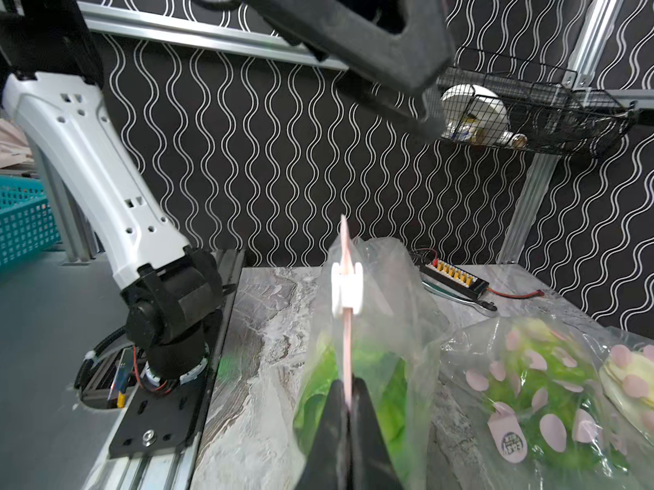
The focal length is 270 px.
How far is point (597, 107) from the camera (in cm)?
55.9
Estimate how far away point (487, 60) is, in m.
0.570
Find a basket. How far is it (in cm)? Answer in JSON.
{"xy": [524, 104], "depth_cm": 60.4}
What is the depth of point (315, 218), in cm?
64.1
